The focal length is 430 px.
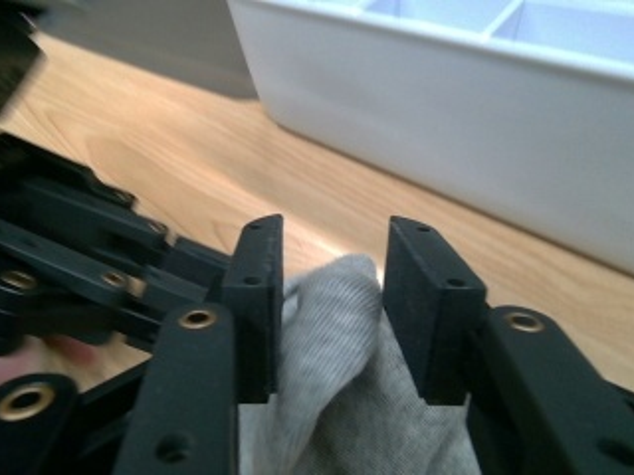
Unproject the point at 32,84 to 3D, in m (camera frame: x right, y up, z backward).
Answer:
(-0.221, 0.119, -0.323)

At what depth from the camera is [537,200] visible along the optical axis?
0.524 feet

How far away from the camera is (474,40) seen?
0.132 meters

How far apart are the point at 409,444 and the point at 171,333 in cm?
8.2

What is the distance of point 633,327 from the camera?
0.149 m

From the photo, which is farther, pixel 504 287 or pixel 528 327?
pixel 504 287

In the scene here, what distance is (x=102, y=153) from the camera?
0.836 ft

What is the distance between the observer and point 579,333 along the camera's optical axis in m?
0.150

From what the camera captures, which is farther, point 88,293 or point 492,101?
point 492,101

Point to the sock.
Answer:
(337,365)

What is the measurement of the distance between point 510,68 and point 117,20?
0.358 m

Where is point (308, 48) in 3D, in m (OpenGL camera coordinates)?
(-0.004, 0.079, -0.179)

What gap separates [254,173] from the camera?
0.224 meters

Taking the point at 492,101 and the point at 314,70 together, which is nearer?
the point at 492,101

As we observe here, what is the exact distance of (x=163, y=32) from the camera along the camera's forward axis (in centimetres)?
33.8

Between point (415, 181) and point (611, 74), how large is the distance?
0.091m

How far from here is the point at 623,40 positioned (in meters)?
0.184

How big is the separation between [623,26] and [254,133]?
0.176 meters
